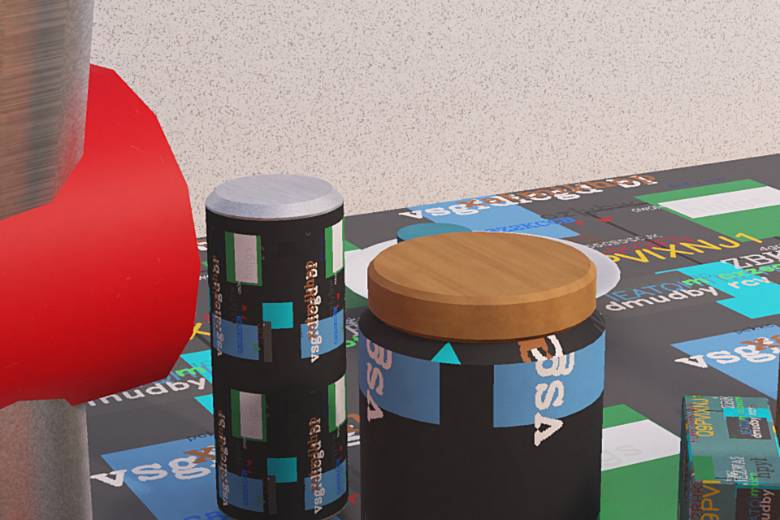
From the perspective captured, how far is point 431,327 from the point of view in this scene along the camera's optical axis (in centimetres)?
56.4

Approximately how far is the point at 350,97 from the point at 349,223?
11.6 cm

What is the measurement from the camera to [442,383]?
564 mm

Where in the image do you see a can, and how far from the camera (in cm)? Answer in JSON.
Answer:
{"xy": [278, 347], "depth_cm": 70.2}

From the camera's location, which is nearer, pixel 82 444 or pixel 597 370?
pixel 82 444

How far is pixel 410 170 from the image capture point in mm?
1261

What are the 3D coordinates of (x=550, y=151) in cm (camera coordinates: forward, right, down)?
(130.9, 11.3, -7.7)

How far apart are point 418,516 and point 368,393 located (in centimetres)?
4.2

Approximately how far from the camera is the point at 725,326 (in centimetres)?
95.8

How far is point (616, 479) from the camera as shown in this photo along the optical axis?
775 mm

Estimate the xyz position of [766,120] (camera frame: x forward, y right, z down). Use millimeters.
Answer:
(1389, 282, -104)

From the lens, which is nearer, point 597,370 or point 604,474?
point 597,370

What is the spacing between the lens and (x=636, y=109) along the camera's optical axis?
4.373ft

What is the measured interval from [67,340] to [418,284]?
115mm

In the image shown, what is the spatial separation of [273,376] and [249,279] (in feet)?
0.129

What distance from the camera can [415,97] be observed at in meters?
1.248

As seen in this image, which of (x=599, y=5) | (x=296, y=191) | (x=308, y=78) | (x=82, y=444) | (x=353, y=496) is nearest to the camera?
(x=82, y=444)

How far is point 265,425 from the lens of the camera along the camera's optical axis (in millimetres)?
712
